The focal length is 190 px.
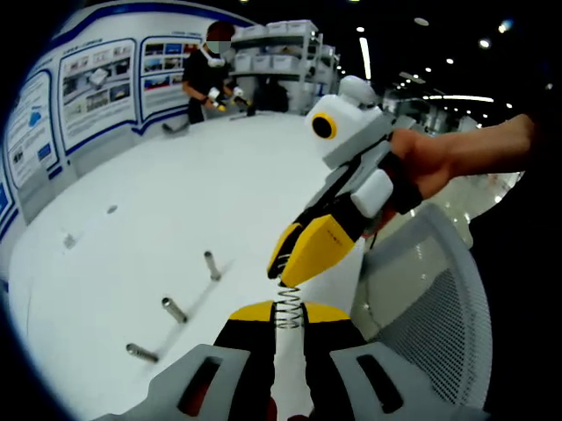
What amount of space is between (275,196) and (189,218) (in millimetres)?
208

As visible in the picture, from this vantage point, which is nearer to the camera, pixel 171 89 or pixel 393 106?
pixel 171 89

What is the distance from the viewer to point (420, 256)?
0.21m

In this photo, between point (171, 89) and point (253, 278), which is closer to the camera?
point (253, 278)

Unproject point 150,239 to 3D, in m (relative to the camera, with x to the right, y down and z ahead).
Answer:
(-0.266, 0.048, 0.301)

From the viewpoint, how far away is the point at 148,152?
0.68m

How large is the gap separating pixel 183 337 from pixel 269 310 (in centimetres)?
18.8

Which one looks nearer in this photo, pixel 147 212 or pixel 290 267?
pixel 290 267

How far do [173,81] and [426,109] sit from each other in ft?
21.91

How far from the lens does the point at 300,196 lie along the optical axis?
1.506ft

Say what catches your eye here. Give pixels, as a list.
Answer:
- mesh chair (439, 316)
- small spring (288, 311)

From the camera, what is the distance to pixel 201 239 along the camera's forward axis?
31.8 cm

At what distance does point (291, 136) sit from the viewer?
907 millimetres

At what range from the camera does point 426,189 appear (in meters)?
0.16

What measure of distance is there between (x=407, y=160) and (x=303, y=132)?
0.95 metres

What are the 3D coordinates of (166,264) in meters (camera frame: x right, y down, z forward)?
(-0.200, 0.085, 0.265)

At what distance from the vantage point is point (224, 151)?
0.67 metres

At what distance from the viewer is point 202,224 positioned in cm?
35.1
